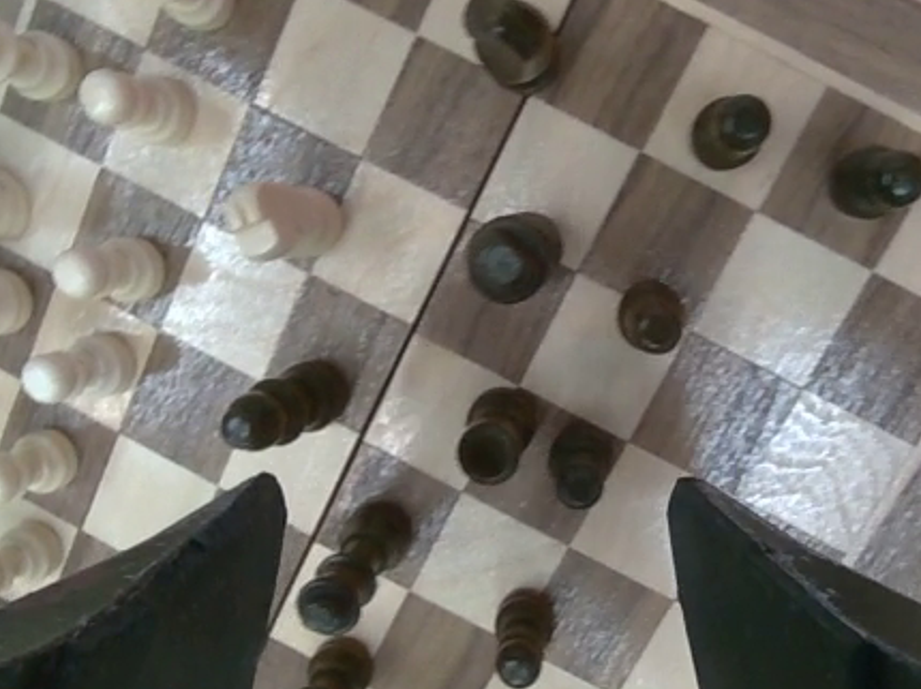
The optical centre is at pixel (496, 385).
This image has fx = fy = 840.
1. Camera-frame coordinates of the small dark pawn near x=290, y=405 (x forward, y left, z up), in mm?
[183, 45, -4]
